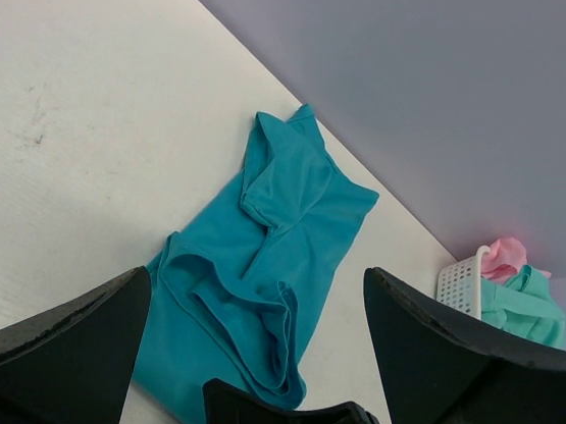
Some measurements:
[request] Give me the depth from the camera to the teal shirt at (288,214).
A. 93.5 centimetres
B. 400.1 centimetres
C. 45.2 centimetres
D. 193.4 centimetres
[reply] C
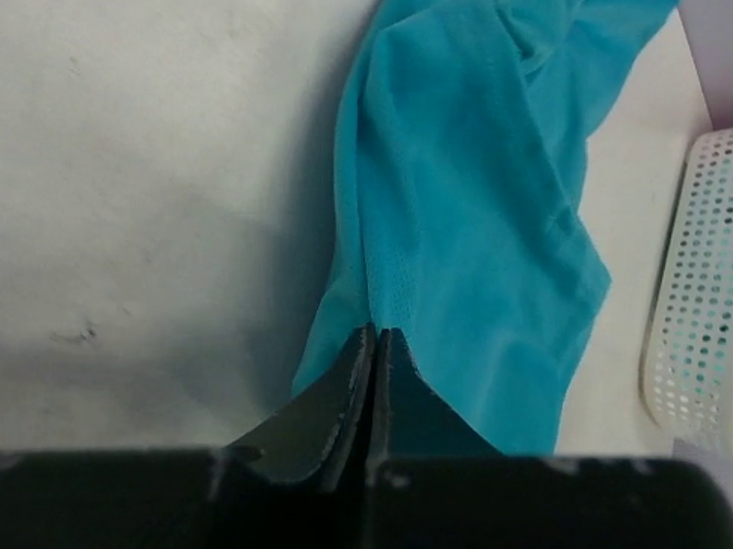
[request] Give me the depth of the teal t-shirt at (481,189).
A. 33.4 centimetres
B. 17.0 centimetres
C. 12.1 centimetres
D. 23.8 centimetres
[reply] D
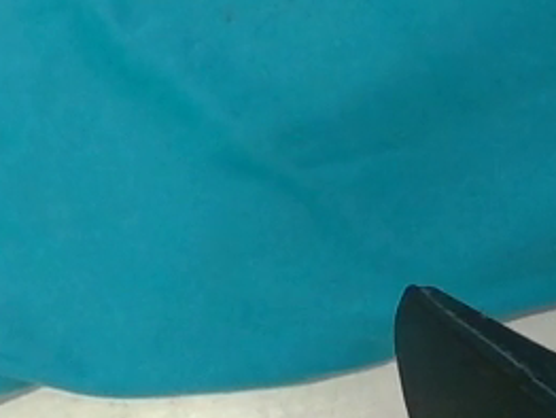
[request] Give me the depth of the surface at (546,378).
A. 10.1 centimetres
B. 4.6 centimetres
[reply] A
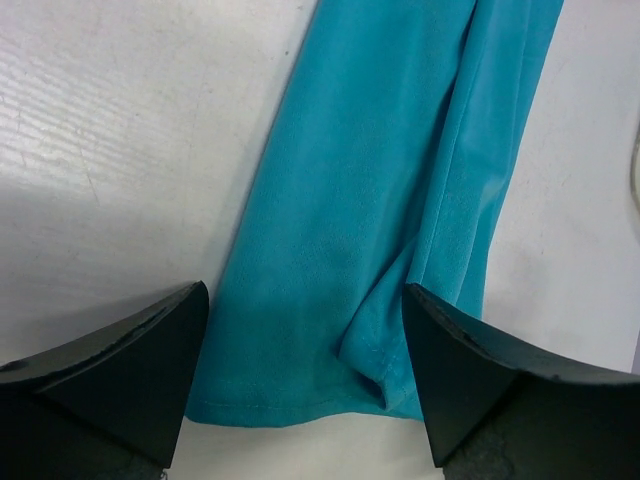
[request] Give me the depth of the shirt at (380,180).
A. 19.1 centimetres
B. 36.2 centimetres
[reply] A
